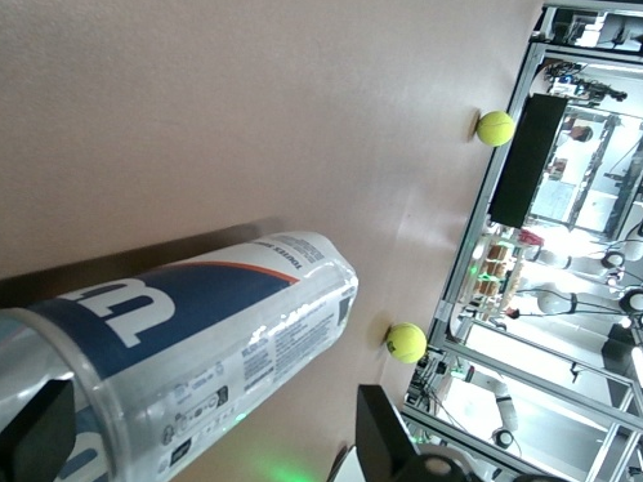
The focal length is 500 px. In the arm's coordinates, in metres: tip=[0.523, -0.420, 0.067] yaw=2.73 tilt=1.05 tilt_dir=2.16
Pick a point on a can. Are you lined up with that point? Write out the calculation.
Can: pixel (178, 361)
Spot straight below the gripper: (202, 405)
Error right in the image ≈ 0.000 m
Error up in the image ≈ 0.017 m
Image right, in the arm's axes = (cos(yaw), sin(yaw)) = (cos(2.73), sin(2.73)) = (-0.916, 0.400)
Image up, in the arm's axes = (-sin(yaw), cos(yaw)) = (-0.400, -0.916)
Move = error right × image right + error up × image up = 0.000 × (-0.916, 0.400) + 0.017 × (-0.400, -0.916) = (-0.007, -0.016) m
Goal = tip + move = (0.523, -0.420) + (-0.007, -0.016) = (0.516, -0.436) m
Distance to move = √((-0.007)² + (-0.016)²) = 0.017 m
Lined up (within 0.02 m)? 0.017 < 0.02, so yes
